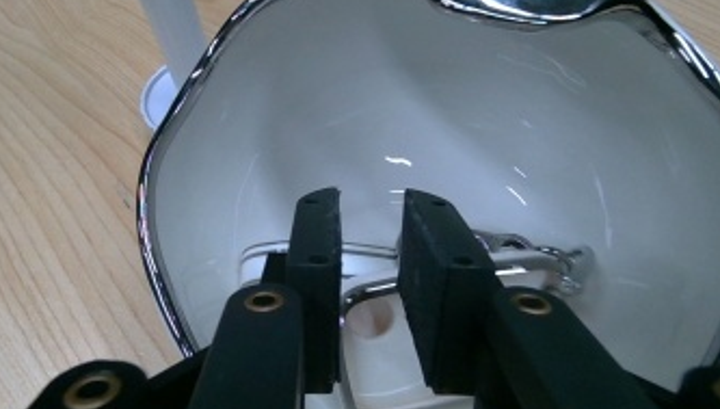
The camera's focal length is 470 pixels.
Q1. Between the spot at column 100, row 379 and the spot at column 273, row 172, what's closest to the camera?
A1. The spot at column 100, row 379 is closer.

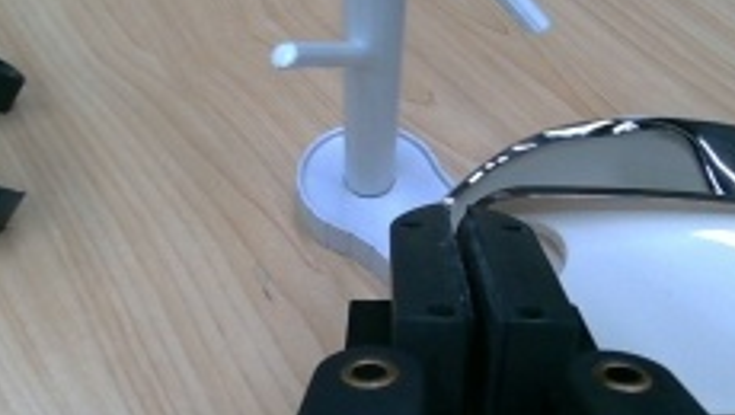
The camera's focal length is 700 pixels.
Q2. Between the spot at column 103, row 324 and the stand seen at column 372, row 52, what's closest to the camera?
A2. The stand seen at column 372, row 52 is closer.

